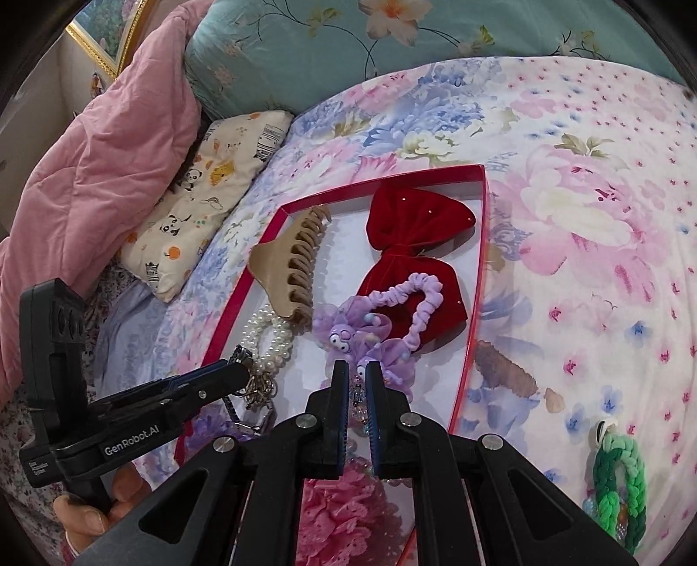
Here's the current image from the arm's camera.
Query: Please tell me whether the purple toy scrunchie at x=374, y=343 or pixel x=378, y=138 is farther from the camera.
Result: pixel x=378, y=138
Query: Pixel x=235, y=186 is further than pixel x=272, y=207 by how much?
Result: roughly 9.5 cm
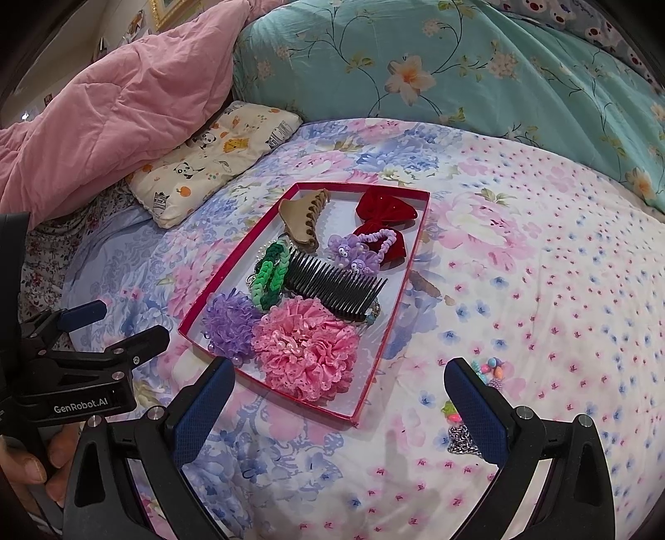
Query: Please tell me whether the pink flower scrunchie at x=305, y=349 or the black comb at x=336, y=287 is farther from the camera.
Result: the black comb
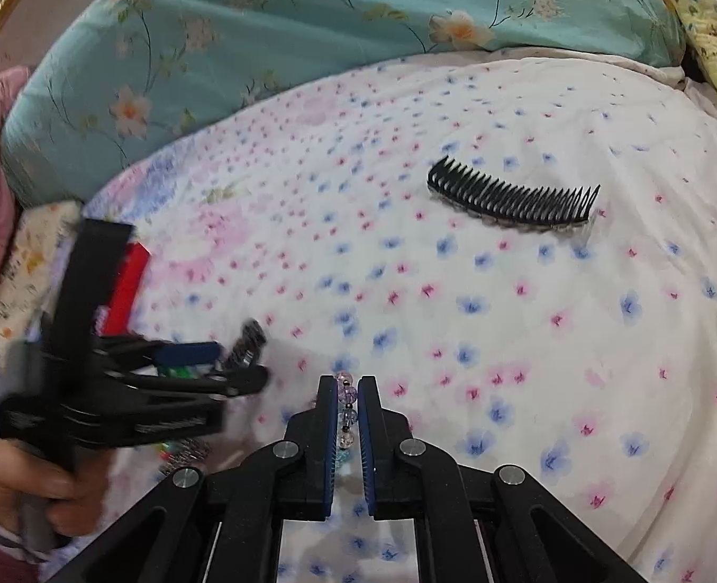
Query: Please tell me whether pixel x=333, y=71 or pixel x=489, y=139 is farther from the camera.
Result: pixel x=333, y=71
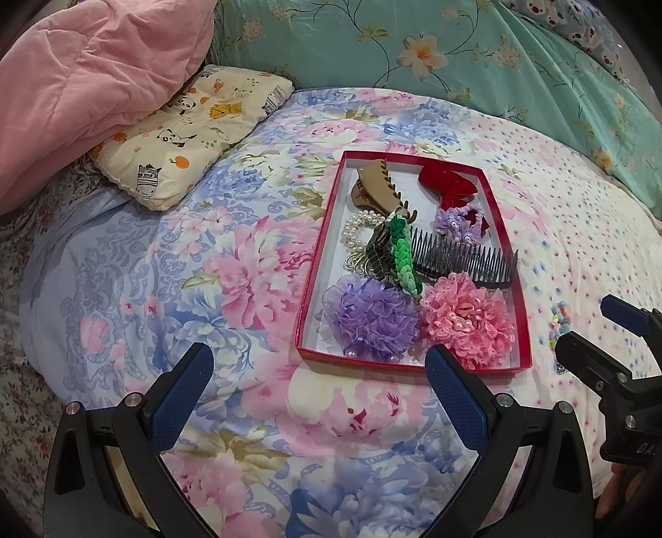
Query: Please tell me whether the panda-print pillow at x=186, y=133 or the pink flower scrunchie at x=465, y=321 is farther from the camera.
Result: the panda-print pillow
